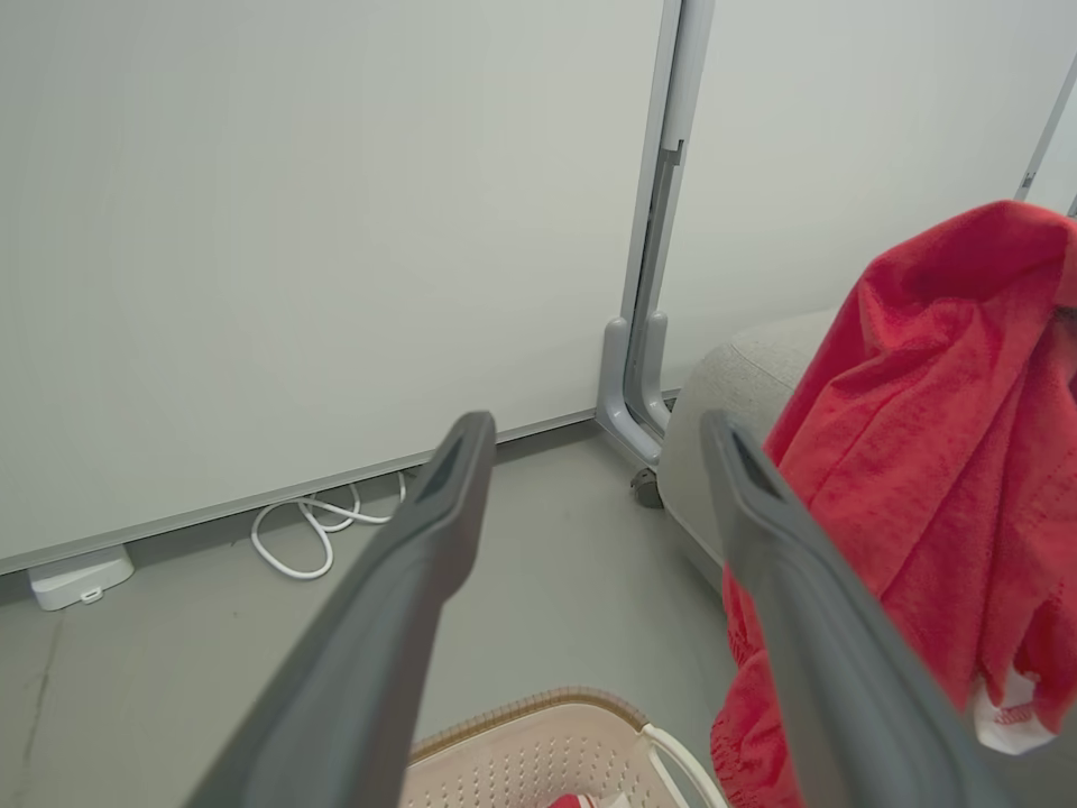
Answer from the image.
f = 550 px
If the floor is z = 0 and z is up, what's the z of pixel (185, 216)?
~42.2 centimetres

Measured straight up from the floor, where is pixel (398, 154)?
~47.7 centimetres

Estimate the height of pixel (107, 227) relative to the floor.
~41.6 centimetres

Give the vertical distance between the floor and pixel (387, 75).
~55.1 centimetres

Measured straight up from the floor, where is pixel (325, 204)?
~42.7 centimetres

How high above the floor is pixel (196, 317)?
~32.1 centimetres

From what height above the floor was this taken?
~58.2 centimetres

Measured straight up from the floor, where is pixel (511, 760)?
~10.6 centimetres

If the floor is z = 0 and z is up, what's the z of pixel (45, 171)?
~46.6 centimetres

